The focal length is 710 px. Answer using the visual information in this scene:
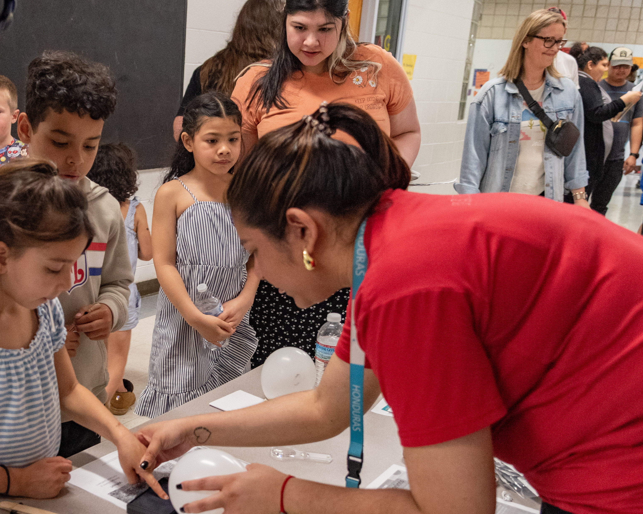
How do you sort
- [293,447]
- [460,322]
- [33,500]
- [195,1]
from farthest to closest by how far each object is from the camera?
[195,1]
[293,447]
[33,500]
[460,322]

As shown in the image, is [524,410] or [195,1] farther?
[195,1]

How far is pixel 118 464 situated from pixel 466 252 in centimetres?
81

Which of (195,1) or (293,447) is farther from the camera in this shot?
(195,1)

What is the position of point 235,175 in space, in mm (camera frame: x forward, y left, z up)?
(1031, 127, 118)

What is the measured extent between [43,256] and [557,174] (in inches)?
117

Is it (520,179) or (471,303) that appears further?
(520,179)

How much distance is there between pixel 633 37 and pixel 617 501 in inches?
544

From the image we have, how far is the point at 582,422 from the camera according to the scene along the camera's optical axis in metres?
0.87

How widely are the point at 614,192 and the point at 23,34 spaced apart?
24.7 feet

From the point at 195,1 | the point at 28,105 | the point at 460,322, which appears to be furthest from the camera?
the point at 195,1

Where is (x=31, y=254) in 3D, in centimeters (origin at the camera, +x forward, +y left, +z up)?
(118, 50, 1)

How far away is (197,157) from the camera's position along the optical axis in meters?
2.19

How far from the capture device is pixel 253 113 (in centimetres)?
239

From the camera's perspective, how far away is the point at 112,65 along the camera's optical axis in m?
3.94

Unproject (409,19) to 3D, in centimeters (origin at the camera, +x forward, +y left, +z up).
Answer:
(683, -78, 218)

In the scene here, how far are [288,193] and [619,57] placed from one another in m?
6.29

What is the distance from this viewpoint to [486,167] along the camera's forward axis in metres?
3.68

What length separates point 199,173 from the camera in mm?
2222

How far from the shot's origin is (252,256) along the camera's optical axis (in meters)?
2.13

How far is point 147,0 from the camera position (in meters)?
4.07

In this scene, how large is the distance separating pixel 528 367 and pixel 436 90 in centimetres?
708

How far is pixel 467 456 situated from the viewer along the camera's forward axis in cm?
83
